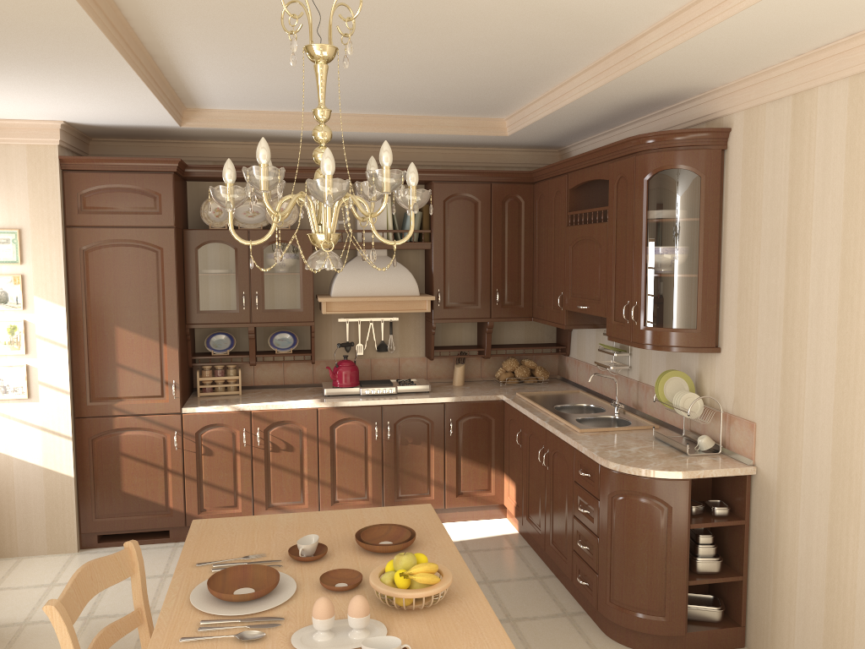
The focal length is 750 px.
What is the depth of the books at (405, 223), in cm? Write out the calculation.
Endpoints: (407, 212), (403, 230)
Real size ≈ 12.6 cm
Size in the image = √((407 − 403)² + (230 − 212)²) = 18 px
Depth = focal length × real size ÷ size in the image = 750 × 12.6 ÷ 18 = 525.0 cm
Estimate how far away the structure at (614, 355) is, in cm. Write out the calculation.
Endpoints: (596, 356), (631, 356)
Real size ≈ 21.0 cm
Size in the image = 631 − 596 = 35 px
Depth = focal length × real size ÷ size in the image = 750 × 21.0 ÷ 35 = 450.0 cm
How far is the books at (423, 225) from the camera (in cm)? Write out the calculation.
Endpoints: (427, 203), (427, 242)
Real size ≈ 26.7 cm
Size in the image = 242 − 203 = 39 px
Depth = focal length × real size ÷ size in the image = 750 × 26.7 ÷ 39 = 513.5 cm
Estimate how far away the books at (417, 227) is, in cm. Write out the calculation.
Endpoints: (420, 210), (417, 241)
Real size ≈ 21.7 cm
Size in the image = √((420 − 417)² + (241 − 210)²) = 31 px
Depth = focal length × real size ÷ size in the image = 750 × 21.7 ÷ 31 = 525.0 cm
